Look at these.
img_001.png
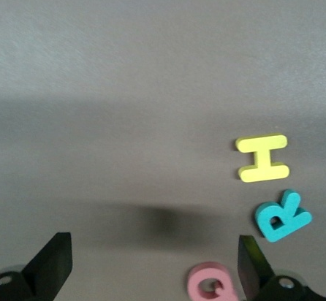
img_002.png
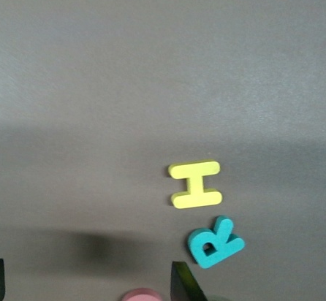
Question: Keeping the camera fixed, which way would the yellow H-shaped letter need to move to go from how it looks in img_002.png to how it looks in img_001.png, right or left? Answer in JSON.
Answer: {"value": "right"}

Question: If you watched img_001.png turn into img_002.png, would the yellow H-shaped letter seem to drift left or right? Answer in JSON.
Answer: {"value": "left"}

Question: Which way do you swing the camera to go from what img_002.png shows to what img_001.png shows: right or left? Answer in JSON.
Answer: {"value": "left"}

